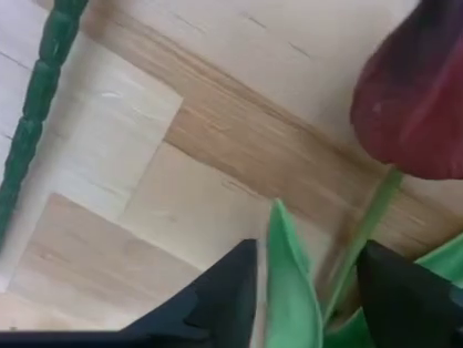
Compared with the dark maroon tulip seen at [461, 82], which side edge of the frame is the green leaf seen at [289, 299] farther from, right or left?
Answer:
right
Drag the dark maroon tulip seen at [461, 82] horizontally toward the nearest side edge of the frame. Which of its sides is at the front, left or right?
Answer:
right
